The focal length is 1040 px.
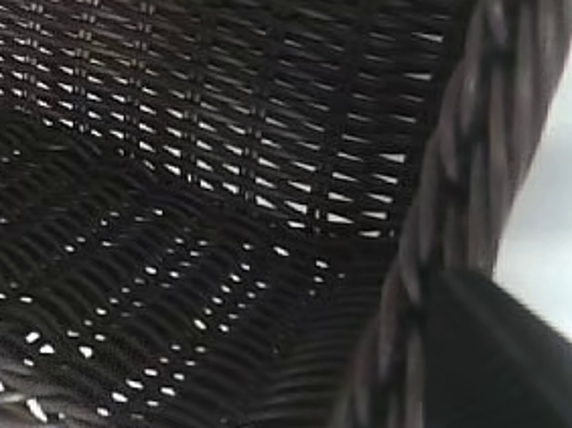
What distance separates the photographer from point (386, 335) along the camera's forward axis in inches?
7.15

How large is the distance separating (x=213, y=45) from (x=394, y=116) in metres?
0.06

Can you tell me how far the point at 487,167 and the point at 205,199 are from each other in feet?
0.45

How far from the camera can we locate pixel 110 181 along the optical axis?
12.02 inches

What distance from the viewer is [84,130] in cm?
31.5

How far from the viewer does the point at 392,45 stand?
284 mm

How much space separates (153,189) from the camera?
305 millimetres

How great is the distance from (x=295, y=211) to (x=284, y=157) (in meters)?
0.01

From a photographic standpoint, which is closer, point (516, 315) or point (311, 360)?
point (516, 315)

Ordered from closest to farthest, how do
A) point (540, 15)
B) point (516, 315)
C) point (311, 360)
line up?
point (516, 315) → point (540, 15) → point (311, 360)

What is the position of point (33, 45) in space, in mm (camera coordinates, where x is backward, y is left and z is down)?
(-324, 81, -53)

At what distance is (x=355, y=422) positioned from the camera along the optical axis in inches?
7.31

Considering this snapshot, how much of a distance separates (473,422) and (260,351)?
0.13 metres

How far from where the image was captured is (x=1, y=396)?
0.710 ft

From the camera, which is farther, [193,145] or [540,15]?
[193,145]

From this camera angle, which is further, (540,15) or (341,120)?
(341,120)

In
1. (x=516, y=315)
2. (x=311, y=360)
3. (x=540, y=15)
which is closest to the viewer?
(x=516, y=315)

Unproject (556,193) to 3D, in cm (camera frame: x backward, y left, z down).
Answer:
(-27.9, -6.8, -0.6)

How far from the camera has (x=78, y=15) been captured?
32.0 centimetres

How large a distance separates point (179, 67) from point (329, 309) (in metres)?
0.09

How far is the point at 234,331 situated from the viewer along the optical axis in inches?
9.88

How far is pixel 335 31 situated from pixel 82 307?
0.11 meters

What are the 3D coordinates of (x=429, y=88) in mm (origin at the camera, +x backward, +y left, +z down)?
(-280, -38, -33)
